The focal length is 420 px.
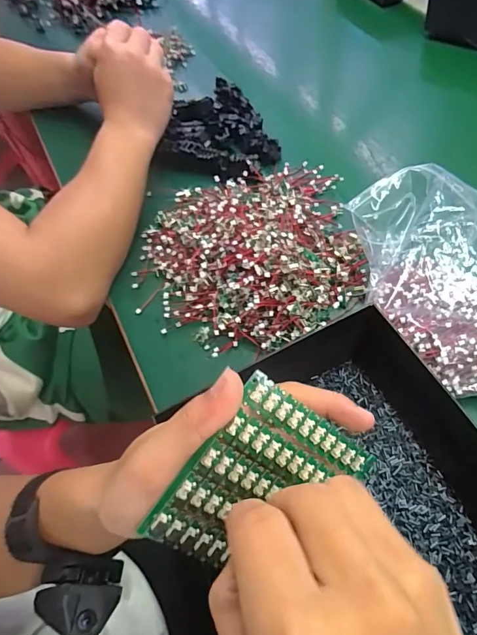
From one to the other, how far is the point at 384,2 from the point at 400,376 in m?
0.885

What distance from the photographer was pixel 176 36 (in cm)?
83.4

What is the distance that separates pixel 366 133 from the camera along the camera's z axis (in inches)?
42.37

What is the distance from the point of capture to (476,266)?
333mm

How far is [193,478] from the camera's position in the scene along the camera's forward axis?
0.184 metres

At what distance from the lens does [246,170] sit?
0.558m

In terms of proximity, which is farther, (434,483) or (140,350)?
(140,350)

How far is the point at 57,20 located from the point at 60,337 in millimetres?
668

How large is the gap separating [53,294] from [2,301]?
0.155ft

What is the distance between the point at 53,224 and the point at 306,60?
0.980m

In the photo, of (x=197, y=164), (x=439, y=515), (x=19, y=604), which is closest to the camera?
(x=439, y=515)

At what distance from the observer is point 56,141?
0.844m

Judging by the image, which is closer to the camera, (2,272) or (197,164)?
(2,272)

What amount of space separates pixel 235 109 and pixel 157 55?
11.5cm

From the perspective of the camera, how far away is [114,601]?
23.6cm

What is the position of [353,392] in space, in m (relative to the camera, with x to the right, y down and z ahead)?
(0.094, 0.063, 0.311)

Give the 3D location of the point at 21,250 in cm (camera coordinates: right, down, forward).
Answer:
(-19.0, -5.0, 45.5)

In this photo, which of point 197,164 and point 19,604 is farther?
point 197,164

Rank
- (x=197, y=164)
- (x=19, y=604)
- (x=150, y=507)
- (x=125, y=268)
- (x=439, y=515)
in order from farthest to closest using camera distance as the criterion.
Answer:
(x=197, y=164) > (x=125, y=268) > (x=19, y=604) > (x=439, y=515) > (x=150, y=507)

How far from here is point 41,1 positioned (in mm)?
1062

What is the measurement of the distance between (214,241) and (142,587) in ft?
1.222

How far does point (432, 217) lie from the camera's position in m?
0.361

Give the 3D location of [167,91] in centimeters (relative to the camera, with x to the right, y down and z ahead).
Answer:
(-6.7, -24.9, 57.1)
